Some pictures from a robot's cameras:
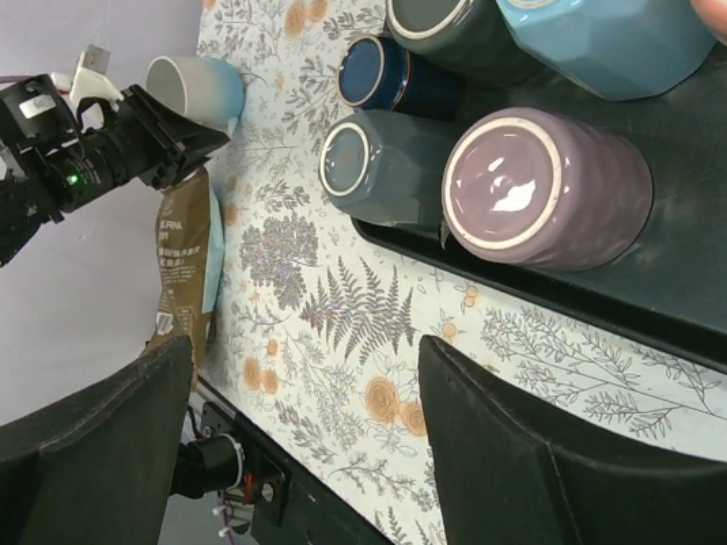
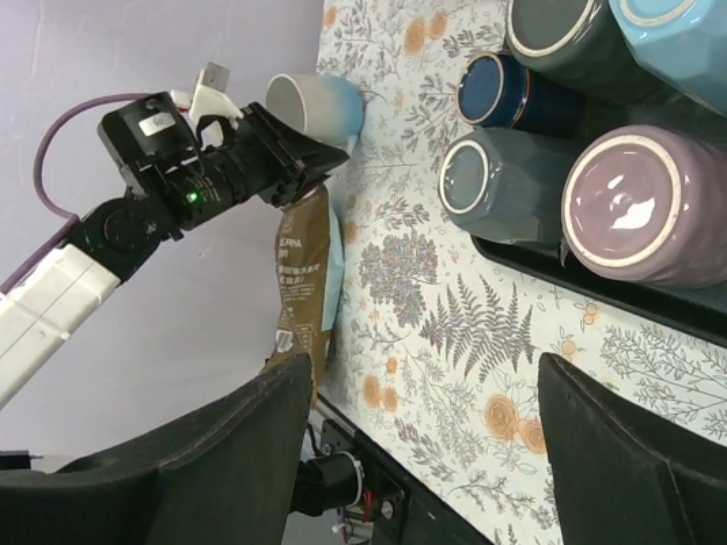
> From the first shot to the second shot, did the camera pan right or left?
left
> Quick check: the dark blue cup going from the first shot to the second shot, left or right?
right
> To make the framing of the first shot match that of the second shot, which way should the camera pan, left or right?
left
